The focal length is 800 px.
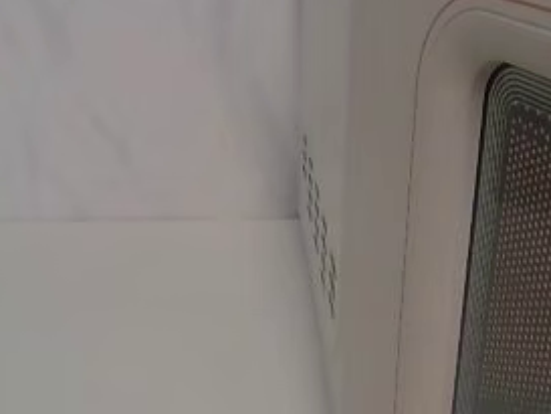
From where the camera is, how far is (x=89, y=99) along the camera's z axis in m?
0.552

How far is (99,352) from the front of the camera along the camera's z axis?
438mm

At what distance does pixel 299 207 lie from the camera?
58.0 centimetres

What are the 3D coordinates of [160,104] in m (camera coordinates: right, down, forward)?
(-0.077, -0.070, 0.554)

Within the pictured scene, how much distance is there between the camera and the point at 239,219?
1.924ft

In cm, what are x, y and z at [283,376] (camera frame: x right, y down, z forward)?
(0.5, 8.8, 42.0)

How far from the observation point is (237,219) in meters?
0.586

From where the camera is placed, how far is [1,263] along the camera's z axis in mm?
525

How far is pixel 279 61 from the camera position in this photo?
541 millimetres

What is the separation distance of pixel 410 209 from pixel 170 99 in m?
0.344

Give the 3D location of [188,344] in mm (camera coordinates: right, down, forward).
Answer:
(-47, 75, 448)

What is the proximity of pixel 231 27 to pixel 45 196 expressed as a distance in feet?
0.592

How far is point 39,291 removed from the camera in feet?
1.620

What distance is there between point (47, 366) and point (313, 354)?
5.47 inches

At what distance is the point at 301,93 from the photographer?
1.763 feet
